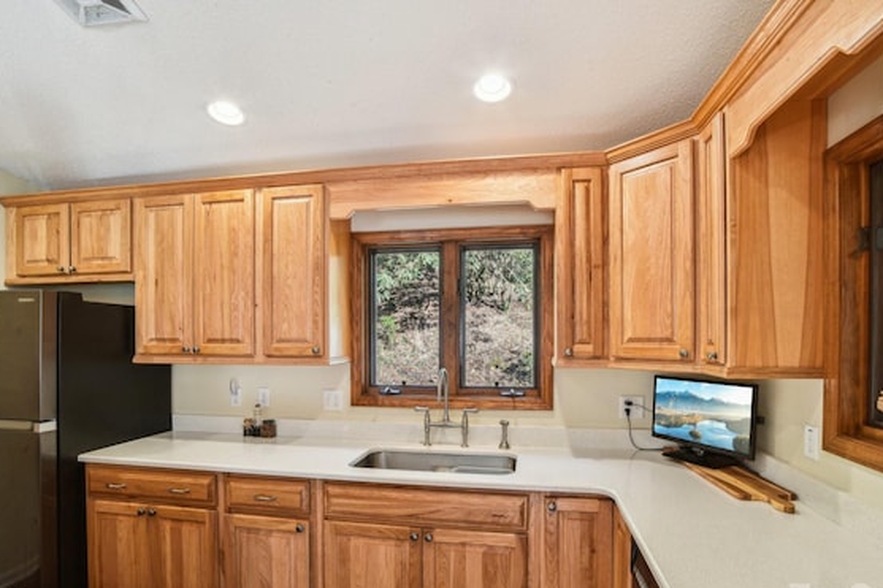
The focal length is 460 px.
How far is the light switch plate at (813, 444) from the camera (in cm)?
154.0
